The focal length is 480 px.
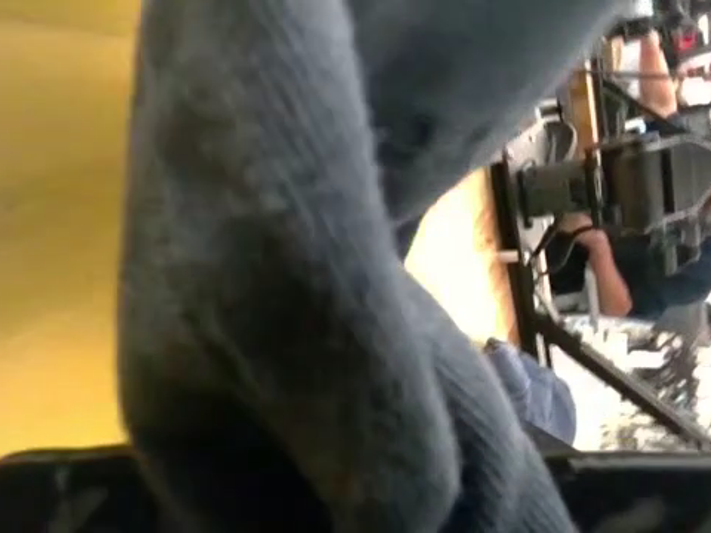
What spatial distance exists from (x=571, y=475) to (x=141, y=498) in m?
0.034

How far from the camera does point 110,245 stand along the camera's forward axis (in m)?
0.150

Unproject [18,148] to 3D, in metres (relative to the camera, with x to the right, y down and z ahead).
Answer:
(-0.094, -0.033, 0.128)

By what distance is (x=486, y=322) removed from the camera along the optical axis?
0.466 metres

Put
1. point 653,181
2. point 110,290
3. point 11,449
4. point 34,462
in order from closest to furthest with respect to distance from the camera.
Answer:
point 34,462, point 11,449, point 110,290, point 653,181

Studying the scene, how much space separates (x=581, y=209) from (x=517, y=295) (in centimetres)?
11.9

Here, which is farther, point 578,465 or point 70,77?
point 70,77

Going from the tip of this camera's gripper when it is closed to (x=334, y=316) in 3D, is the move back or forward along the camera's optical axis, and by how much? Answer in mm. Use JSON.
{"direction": "back", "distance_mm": 54}

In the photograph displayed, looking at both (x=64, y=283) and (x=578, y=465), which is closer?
(x=578, y=465)

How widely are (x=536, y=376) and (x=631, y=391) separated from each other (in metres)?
0.191

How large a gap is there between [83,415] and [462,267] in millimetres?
331

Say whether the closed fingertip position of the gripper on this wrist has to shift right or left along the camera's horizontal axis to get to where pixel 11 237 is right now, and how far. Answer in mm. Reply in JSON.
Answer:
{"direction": "left", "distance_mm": 99}

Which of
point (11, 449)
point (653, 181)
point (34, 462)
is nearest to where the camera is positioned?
point (34, 462)

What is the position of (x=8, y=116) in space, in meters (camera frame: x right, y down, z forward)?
(-0.095, -0.041, 0.126)

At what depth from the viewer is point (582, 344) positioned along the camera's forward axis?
0.561m

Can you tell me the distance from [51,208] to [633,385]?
0.593 metres

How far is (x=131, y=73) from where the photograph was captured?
0.158 metres

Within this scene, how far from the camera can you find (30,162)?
0.131 meters

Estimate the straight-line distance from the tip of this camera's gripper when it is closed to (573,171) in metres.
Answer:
0.448

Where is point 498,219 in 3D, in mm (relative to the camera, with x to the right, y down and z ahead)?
(151, -49, 517)

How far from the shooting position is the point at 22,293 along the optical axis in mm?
128

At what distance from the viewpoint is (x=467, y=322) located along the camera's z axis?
1.382ft

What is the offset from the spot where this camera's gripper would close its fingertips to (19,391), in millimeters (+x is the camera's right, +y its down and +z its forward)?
(-97, 14, 16)

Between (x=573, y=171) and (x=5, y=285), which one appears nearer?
(x=5, y=285)

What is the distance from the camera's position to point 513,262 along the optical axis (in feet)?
1.780

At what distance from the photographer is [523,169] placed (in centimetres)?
51.8

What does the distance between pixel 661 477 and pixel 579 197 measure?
0.502 m
